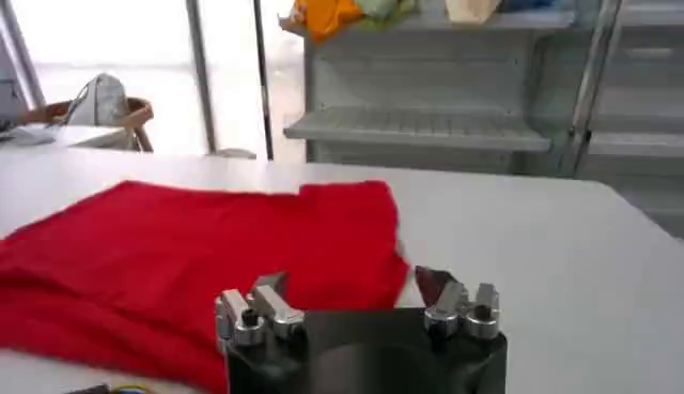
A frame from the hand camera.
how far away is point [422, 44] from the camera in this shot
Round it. 141 centimetres
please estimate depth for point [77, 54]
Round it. 208 centimetres
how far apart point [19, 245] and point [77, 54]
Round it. 223 centimetres
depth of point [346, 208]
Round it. 53 centimetres
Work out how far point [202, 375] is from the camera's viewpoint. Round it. 26 centimetres
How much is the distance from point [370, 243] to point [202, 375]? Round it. 23 centimetres
